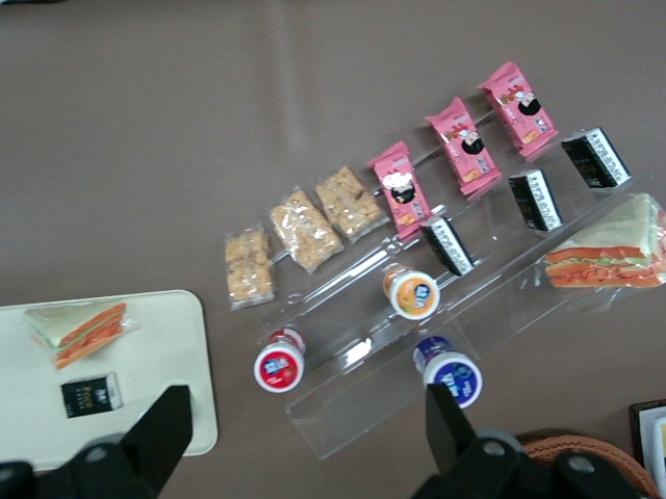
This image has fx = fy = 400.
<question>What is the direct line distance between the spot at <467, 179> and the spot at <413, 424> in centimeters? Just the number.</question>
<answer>39.3</answer>
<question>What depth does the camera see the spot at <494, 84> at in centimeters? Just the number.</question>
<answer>54.4</answer>
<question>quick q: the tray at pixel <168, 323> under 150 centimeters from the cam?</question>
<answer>yes</answer>
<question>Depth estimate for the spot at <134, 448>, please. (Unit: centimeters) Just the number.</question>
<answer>10.5</answer>
